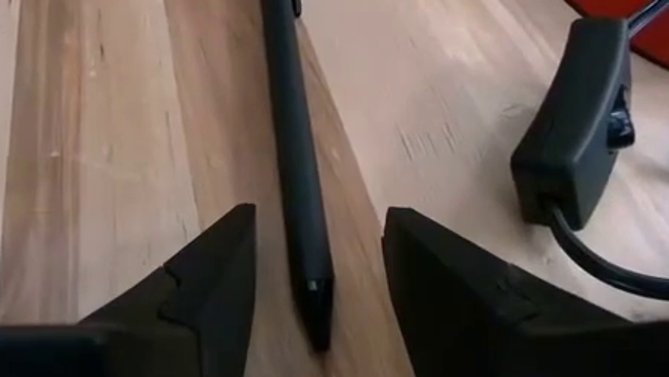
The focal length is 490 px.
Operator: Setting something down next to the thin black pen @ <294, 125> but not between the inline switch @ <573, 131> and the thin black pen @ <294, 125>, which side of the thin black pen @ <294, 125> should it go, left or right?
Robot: left
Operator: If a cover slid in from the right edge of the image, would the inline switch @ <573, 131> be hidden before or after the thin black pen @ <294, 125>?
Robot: before
